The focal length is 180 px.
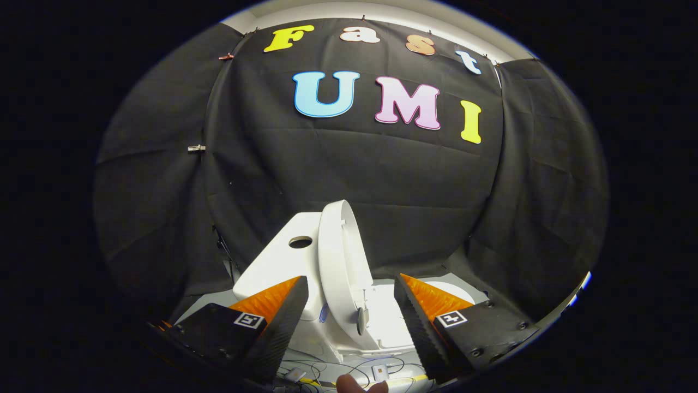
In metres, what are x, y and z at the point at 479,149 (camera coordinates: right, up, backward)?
(0.779, 0.384, -0.848)

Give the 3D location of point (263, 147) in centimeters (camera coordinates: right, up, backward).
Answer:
(-41.5, 29.9, -71.9)

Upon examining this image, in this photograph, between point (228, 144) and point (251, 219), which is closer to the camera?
point (228, 144)

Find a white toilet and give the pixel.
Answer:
(381, 322)

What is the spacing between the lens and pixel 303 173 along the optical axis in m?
0.791

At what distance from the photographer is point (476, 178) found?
3.003 ft

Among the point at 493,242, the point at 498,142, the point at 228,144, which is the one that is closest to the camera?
the point at 228,144

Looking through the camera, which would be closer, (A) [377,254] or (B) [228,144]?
(B) [228,144]

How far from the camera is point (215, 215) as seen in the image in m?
0.788

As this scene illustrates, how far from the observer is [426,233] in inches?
39.66

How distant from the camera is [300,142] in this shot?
0.736m

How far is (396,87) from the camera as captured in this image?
68.4 cm

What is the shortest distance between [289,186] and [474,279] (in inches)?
56.89

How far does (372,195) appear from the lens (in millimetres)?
868

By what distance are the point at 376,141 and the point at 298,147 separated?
0.356 metres

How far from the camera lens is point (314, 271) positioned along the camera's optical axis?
0.252m

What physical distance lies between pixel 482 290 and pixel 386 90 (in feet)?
5.160

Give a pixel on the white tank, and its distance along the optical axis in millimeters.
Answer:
(283,256), 294 millimeters

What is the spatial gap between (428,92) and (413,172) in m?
0.522
